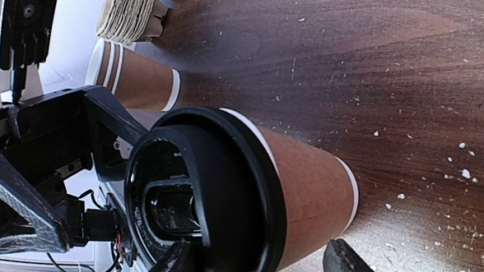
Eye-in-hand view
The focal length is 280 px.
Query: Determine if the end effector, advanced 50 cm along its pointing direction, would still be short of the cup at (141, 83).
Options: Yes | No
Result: No
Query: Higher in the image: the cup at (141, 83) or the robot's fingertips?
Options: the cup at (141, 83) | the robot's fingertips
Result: the cup at (141, 83)
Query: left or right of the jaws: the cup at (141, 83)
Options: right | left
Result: left
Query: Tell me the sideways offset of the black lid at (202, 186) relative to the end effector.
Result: left by 18 mm
